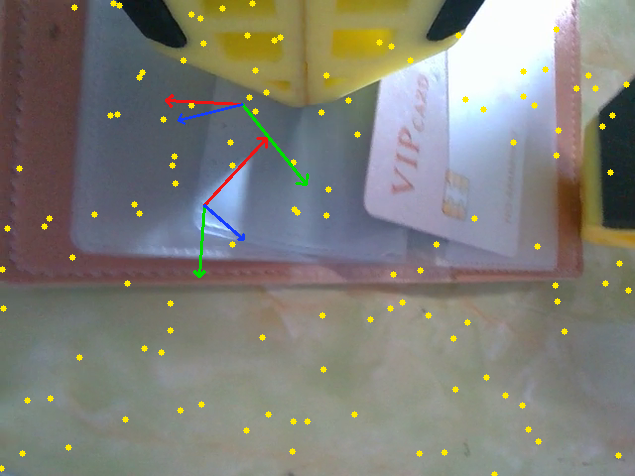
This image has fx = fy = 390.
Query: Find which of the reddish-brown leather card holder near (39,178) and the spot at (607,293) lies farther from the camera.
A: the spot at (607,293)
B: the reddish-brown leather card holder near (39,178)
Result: A
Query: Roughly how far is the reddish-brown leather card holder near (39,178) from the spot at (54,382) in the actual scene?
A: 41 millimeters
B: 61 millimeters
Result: A
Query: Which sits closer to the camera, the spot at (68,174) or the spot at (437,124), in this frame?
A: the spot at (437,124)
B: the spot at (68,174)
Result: B
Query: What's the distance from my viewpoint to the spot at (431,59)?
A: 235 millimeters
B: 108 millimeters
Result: B
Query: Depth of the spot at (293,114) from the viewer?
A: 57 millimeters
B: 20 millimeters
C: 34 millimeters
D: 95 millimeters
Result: D
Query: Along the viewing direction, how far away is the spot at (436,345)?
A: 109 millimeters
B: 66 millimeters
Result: A
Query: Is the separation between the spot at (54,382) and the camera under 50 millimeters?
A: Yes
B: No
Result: B
